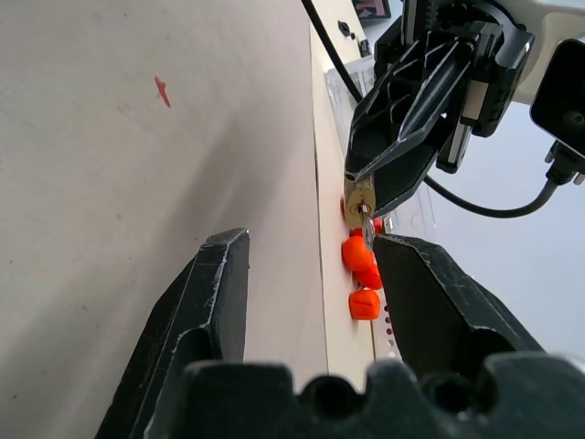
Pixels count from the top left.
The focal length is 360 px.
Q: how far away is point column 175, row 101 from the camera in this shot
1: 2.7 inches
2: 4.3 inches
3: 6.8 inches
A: 3: 6.8 inches
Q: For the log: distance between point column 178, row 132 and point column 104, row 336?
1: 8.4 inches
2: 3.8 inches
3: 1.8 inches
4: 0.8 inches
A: 2: 3.8 inches
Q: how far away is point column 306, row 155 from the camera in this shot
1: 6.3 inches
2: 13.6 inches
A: 2: 13.6 inches
